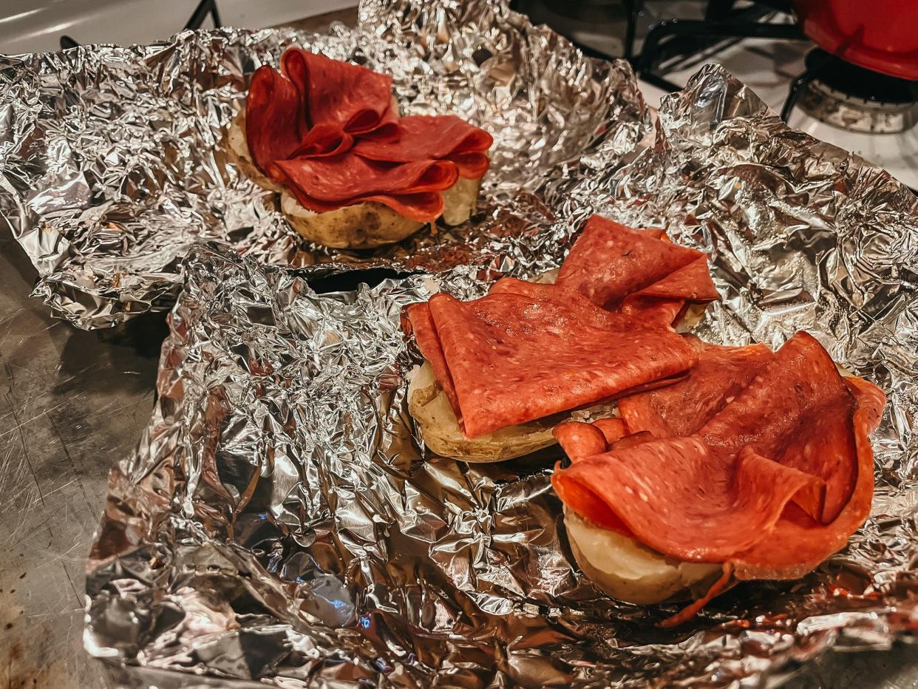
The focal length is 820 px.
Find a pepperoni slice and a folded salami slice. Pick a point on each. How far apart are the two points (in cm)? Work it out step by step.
Pepperoni slice: at (543, 355), depth ≈ 28.2 cm
Folded salami slice: at (743, 468), depth ≈ 24.8 cm
Offset in the image plane ≈ 6.6 cm
Depth offset = 28.2 − 24.8 = 3.4 cm
Total distance = √(offset in the image plane² + depth offset²) = √(6.6² + 3.4²) = 7.4 cm
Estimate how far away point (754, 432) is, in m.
0.27
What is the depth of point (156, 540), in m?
0.24
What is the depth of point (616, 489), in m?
0.23
